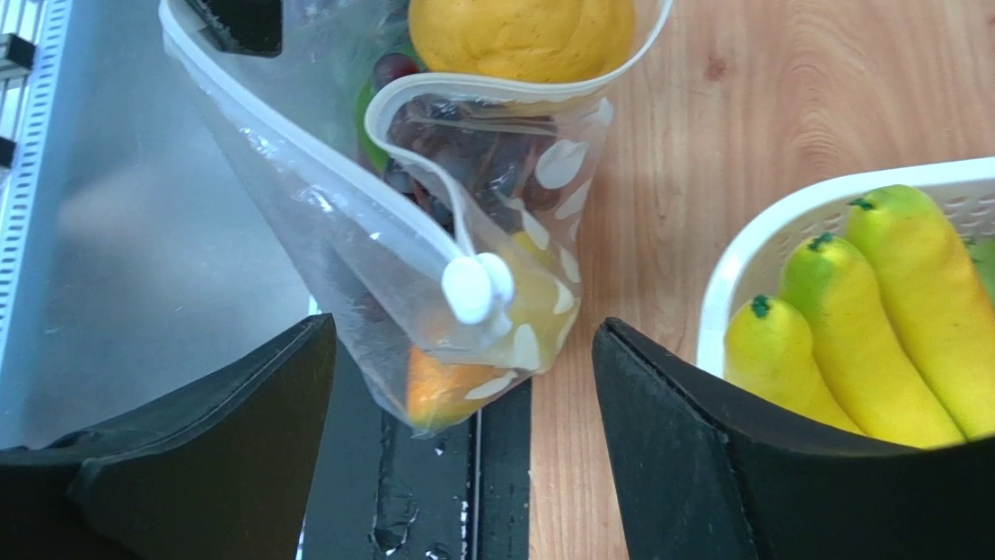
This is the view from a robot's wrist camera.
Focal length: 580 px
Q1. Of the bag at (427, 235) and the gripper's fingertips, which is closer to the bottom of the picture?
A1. the gripper's fingertips

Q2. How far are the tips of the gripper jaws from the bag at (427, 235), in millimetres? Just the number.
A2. 29

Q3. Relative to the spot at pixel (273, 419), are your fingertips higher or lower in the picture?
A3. higher

